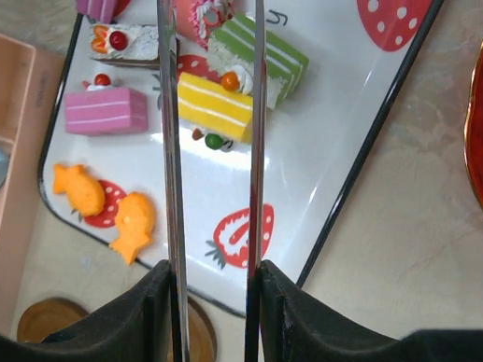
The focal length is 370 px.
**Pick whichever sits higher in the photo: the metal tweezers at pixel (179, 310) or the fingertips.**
The fingertips.

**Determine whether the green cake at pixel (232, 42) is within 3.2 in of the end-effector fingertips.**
No.

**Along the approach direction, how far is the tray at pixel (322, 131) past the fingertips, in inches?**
Around 5.8 in.

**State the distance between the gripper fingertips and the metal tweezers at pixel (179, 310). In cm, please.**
Around 3.1 cm.

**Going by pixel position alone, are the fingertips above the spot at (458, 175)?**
No.

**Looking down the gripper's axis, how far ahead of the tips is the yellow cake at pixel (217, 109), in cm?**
Around 15.7 cm.

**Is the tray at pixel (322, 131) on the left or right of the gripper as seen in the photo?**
Right.

